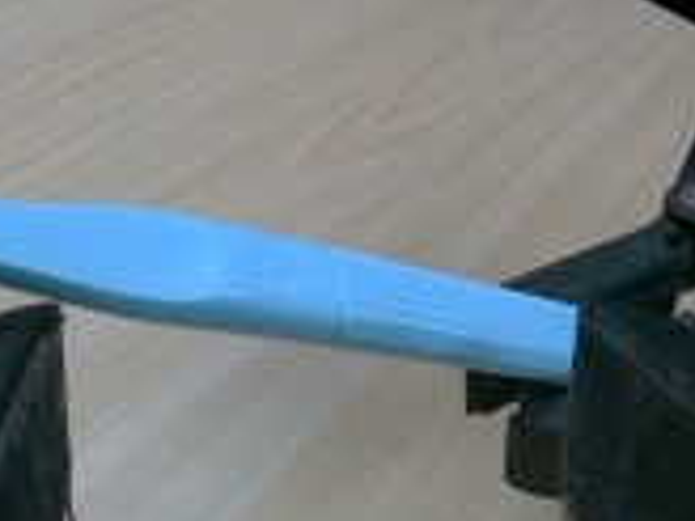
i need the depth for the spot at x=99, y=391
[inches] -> I'd estimate 8.5 inches.
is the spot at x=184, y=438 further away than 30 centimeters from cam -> no
